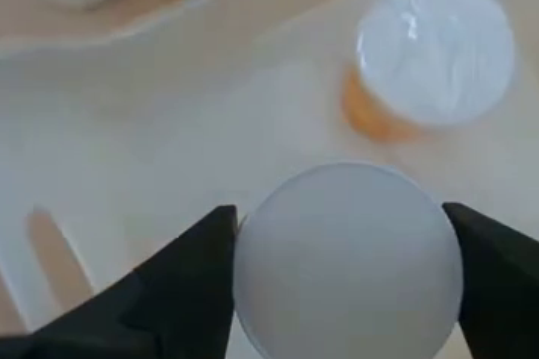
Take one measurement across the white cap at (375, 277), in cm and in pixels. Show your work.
Physical size ≈ 4.2 cm
Opposite edges: (233, 277), (461, 277)
Apparent size = 461 - 233 = 228 px
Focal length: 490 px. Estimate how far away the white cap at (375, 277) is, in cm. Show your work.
Depth = focal length × physical size / apparent size = 490 × 4.2 / 228 = 9.0 cm
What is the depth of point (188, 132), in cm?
20.2
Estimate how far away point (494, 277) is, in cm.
8.3
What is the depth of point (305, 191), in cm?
9.4
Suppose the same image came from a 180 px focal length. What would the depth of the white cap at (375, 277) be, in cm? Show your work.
Depth = focal length × physical size / apparent size = 180 × 4.2 / 228 = 3.3 cm
